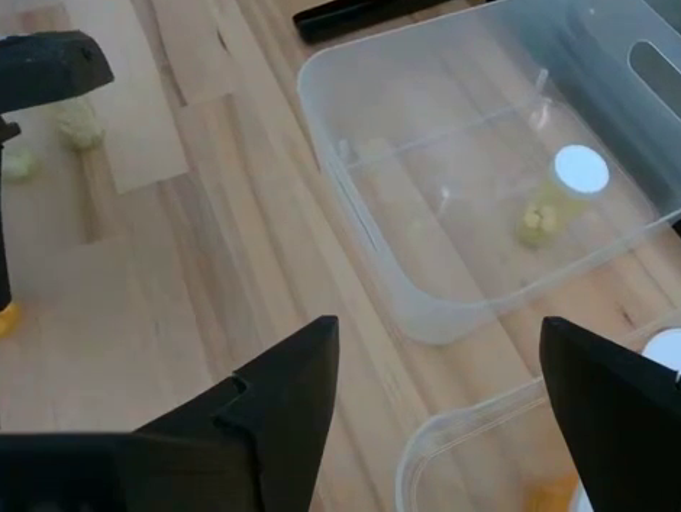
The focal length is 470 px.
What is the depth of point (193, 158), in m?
0.28
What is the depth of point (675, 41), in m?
0.24
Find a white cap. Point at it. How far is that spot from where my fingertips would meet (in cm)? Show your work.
Where the fingertips would meet: at (448, 334), depth ≈ 10.9 cm
White cap: at (578, 170), depth ≈ 21.9 cm
Ahead = object depth - fingertip depth = 21.9 - 10.9 = 11.0 cm
Right of the fingertips ≈ 7.2 cm
Down from the fingertips ≈ -5.7 cm
Straight-line distance = √(ahead² + right² + down²) = √(11.0² + 7.2² + (-5.7)²) = 14.3 cm
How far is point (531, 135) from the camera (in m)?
0.31
